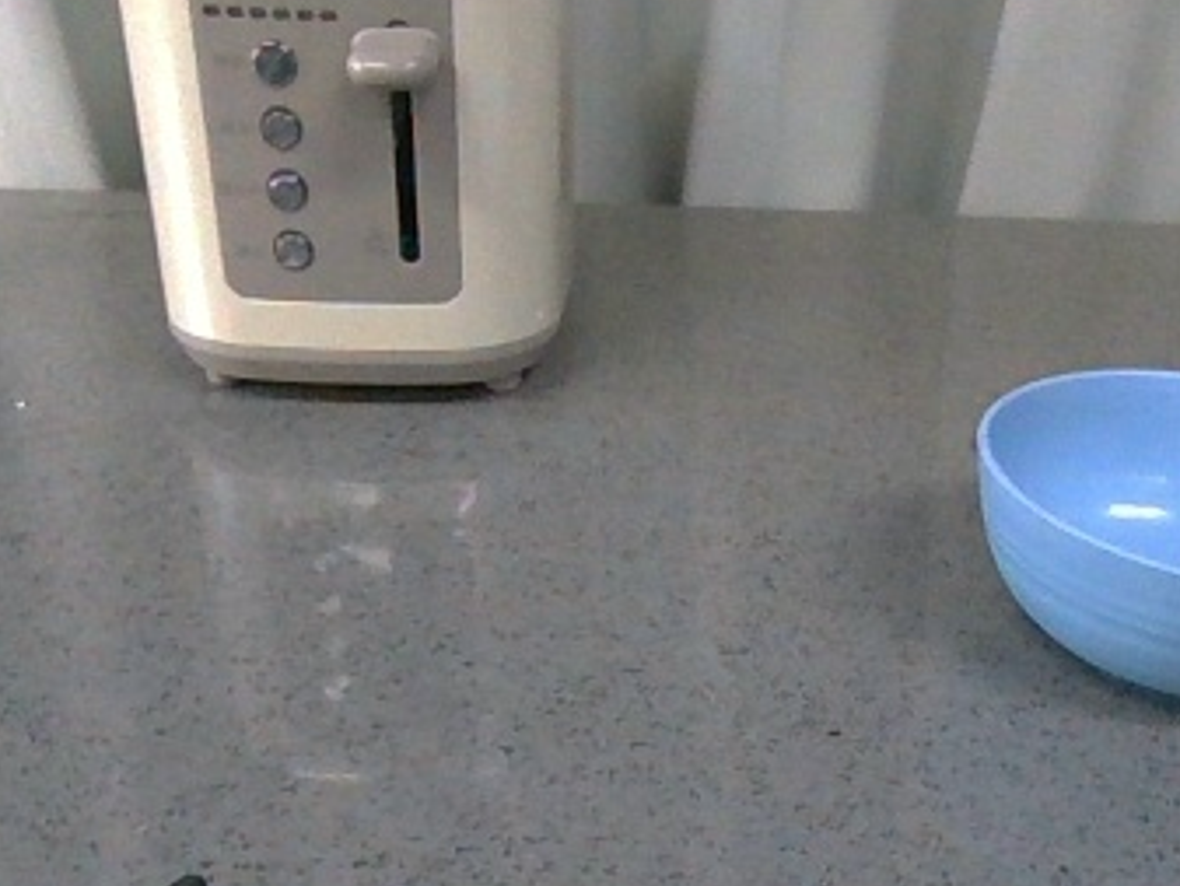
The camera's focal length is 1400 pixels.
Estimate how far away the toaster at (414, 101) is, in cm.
47.7
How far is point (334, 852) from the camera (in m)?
0.32
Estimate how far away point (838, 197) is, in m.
0.79
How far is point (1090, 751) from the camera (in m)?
0.37
